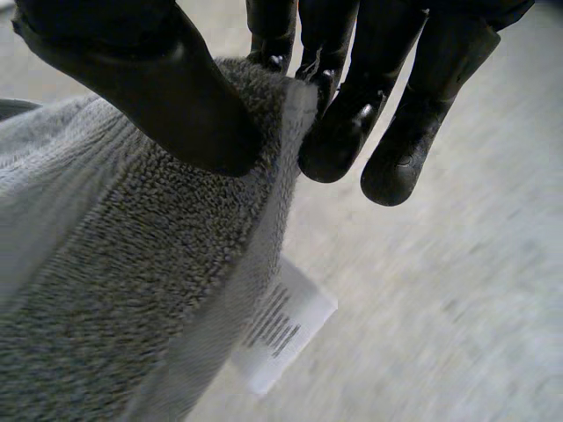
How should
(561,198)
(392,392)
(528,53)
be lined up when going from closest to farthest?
(392,392), (561,198), (528,53)

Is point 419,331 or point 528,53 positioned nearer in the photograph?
point 419,331

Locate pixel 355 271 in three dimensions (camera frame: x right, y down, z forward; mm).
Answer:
(129, 106, 579)

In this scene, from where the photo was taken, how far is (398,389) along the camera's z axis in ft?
1.735

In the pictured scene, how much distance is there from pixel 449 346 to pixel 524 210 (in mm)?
289

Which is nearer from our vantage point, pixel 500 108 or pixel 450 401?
pixel 450 401

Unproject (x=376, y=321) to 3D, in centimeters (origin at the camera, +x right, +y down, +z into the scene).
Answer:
(15.9, 18.3, 55.9)

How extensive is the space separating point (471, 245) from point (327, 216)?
0.847ft

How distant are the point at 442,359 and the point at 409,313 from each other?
84 mm

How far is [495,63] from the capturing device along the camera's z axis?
29.63 inches

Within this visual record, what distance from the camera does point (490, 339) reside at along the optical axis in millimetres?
557

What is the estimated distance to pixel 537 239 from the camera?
608mm

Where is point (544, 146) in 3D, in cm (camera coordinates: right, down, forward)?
(52.3, -12.2, 67.5)

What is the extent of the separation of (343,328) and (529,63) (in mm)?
708

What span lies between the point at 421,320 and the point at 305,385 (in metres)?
0.215

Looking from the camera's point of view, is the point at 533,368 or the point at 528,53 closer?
the point at 533,368

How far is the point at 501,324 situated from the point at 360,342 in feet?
0.784

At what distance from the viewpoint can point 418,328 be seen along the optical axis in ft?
1.833

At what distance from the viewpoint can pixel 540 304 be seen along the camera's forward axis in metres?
0.573

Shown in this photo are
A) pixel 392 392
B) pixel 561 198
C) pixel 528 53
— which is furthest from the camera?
pixel 528 53

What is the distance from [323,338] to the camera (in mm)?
546

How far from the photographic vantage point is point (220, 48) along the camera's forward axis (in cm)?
75.5

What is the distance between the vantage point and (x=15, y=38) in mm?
703
